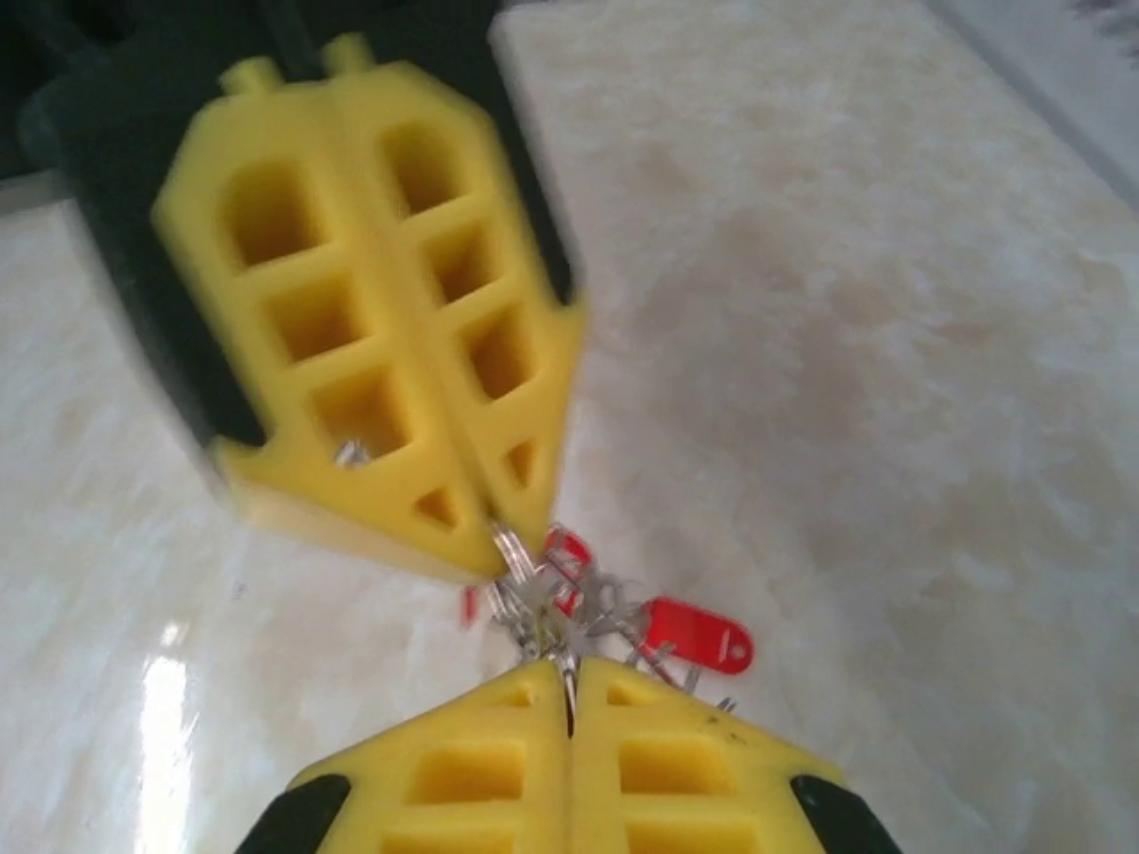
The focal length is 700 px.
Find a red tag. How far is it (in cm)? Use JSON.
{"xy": [705, 639], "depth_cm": 27.8}
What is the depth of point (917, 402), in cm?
34.6
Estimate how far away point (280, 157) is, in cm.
7.3
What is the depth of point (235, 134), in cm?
7.0
